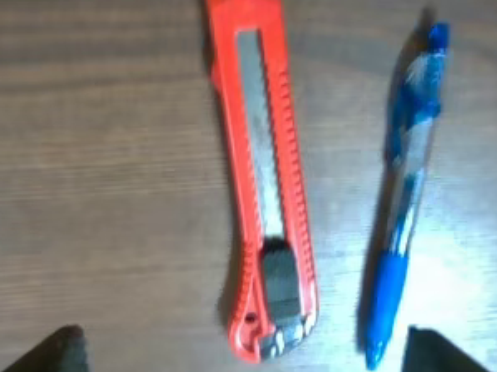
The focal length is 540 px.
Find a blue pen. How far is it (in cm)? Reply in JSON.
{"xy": [418, 107], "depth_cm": 19.6}
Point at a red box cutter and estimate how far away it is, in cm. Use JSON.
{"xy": [275, 316], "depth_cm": 20.8}
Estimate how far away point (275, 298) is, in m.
0.205
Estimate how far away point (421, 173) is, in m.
0.204
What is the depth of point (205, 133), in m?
0.197
